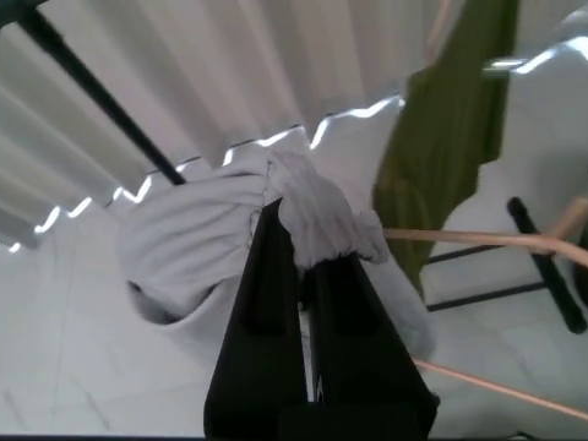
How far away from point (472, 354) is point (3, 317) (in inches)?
71.56

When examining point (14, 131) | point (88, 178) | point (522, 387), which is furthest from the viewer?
point (88, 178)

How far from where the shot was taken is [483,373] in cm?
111.2

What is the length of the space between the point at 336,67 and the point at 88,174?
41.25 inches

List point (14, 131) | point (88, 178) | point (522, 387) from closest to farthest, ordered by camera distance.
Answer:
point (522, 387) → point (14, 131) → point (88, 178)

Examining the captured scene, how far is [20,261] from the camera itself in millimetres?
1752

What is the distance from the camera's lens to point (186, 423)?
4.044 ft

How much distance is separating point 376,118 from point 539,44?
1.912 feet

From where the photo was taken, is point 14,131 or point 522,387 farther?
point 14,131

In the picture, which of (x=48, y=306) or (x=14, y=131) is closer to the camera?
(x=14, y=131)

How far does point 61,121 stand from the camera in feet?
4.271

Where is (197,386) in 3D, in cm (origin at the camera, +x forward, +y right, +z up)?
(127.8, -31.5, -54.3)

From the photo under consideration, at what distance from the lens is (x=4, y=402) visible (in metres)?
1.417

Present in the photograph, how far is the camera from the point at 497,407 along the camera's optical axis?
1.073 meters

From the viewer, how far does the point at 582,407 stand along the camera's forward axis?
40.25 inches

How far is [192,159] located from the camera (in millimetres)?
1589

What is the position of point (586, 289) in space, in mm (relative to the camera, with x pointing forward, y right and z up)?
(1107, 762, -182)

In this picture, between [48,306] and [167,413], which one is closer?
[167,413]

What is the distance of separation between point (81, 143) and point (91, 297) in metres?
0.616

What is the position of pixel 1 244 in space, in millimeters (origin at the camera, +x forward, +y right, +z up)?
(1813, -1421, -116)

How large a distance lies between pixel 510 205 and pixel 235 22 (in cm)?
99.1

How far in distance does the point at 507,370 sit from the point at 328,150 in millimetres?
935

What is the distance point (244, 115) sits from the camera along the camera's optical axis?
1459mm
